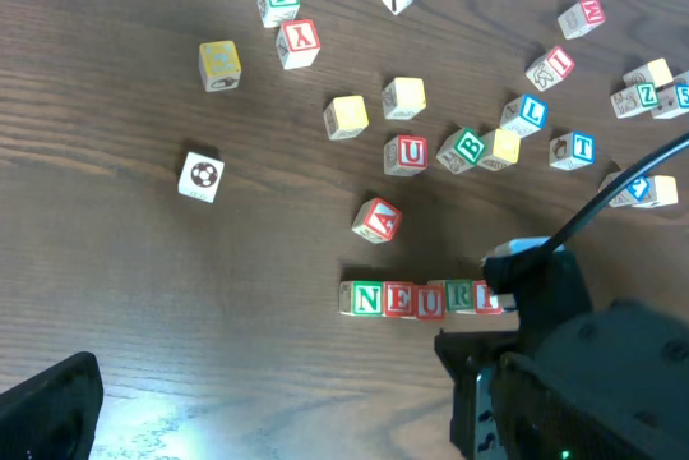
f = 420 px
1. Reply with right or left: which side of the yellow-faced cube located at (x=345, y=114) is the green-faced cube located at (x=461, y=152) on in the image?
right
2. what side of the gripper is the red-faced cube located at (x=407, y=147) on, horizontally speaking, in this image?
right
